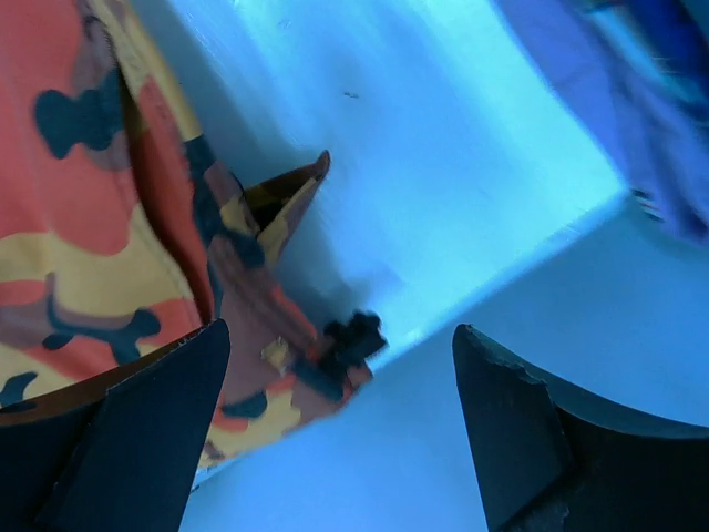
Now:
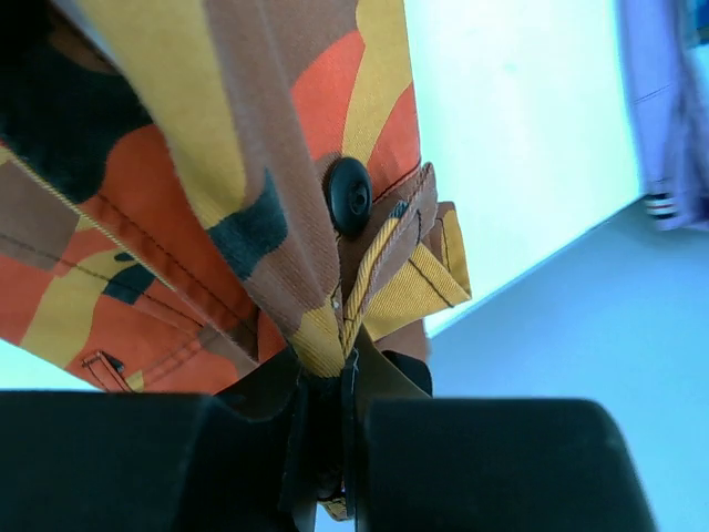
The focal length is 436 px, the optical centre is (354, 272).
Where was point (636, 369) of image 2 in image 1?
hidden
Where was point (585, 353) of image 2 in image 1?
hidden
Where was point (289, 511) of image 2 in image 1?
on the gripper
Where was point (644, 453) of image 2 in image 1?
hidden
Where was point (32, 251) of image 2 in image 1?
out of view
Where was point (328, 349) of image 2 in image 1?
moved
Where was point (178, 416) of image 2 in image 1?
on the gripper
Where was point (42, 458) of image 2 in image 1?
on the gripper
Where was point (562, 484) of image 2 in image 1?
on the gripper
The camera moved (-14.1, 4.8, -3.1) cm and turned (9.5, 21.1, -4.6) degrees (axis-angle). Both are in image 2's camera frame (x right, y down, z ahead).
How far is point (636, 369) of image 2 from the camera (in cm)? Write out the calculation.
In image 1: hidden, so can't triangulate
Depth: about 24.4 cm
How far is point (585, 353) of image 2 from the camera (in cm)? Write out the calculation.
In image 1: hidden, so can't triangulate
Depth: about 26.4 cm
